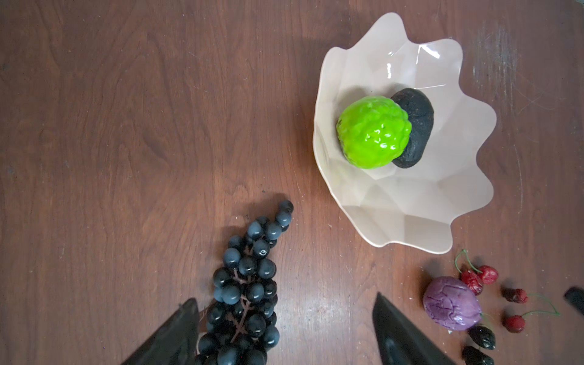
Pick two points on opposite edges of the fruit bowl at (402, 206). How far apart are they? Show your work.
True span: about 24.7 cm
Edges: (400, 243), (407, 39)
Apparent span = sqrt((407 - 400)^2 + (243 - 39)^2) = 204 px
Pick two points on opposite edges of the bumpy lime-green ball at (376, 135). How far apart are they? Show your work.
True span: about 7.4 cm
Edges: (362, 98), (387, 163)
Apparent span = sqrt((387 - 362)^2 + (163 - 98)^2) = 70 px
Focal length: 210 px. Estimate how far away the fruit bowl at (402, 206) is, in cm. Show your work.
Depth = focal length * true span / apparent span = 210 * 24.7 / 204 = 25.4 cm
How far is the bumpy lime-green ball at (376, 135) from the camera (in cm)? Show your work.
Depth = focal length * true span / apparent span = 210 * 7.4 / 70 = 22.2 cm
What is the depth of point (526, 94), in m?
0.39
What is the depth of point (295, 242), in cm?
25.9
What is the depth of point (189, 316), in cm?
8.3
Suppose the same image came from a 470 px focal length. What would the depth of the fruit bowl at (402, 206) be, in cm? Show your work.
Depth = focal length * true span / apparent span = 470 * 24.7 / 204 = 56.9 cm
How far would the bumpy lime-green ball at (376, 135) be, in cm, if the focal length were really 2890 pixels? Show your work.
Depth = focal length * true span / apparent span = 2890 * 7.4 / 70 = 305.5 cm
